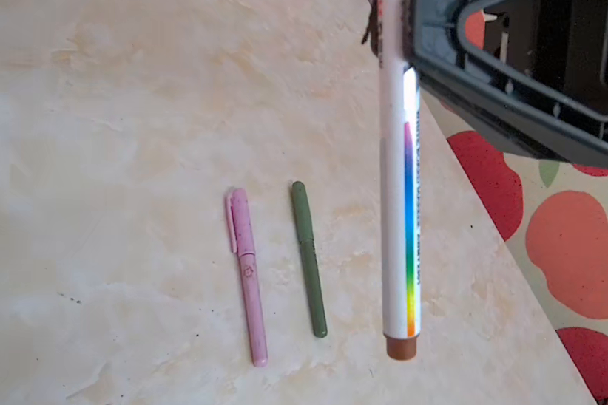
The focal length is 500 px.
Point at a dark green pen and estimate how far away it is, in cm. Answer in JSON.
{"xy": [309, 257], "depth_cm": 43.1}
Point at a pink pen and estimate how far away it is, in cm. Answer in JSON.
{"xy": [248, 278], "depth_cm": 37.5}
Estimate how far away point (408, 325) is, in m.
0.134
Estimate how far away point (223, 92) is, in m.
0.471
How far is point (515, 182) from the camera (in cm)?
78.2
